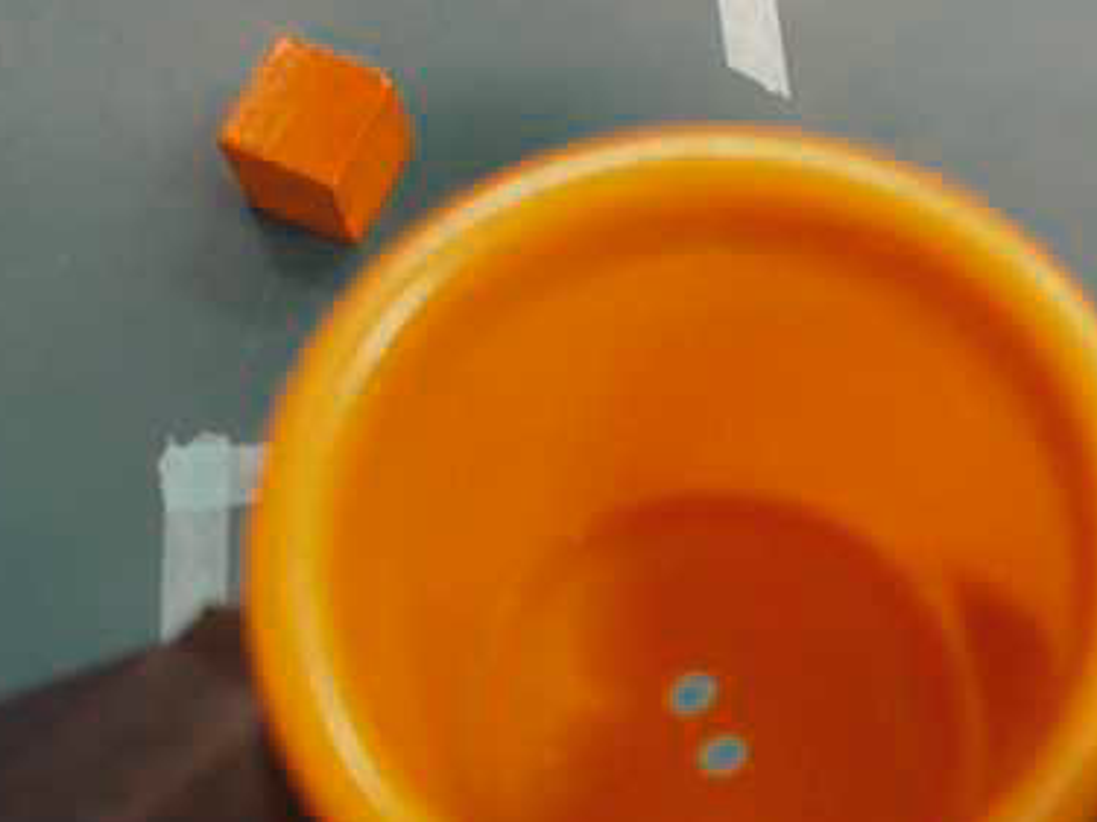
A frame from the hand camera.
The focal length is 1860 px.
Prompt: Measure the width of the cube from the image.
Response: It's about 3.4 cm across.

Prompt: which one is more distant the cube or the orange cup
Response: The cube is the farther one.

